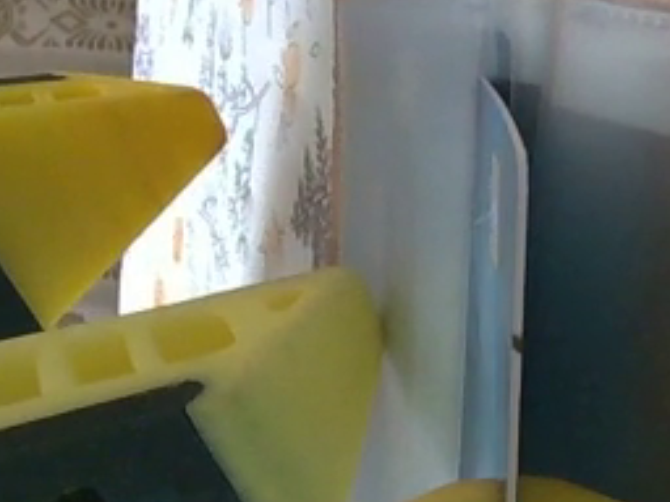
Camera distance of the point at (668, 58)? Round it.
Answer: From the viewpoint of this photo, the point at (668, 58) is 0.10 metres away.
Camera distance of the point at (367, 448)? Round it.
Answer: From the viewpoint of this photo, the point at (367, 448) is 0.17 metres away.
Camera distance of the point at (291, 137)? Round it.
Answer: From the viewpoint of this photo, the point at (291, 137) is 0.24 metres away.
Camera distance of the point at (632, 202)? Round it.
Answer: From the viewpoint of this photo, the point at (632, 202) is 0.11 metres away.
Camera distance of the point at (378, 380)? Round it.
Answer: From the viewpoint of this photo, the point at (378, 380) is 0.16 metres away.
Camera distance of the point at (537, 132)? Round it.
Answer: From the viewpoint of this photo, the point at (537, 132) is 0.12 metres away.
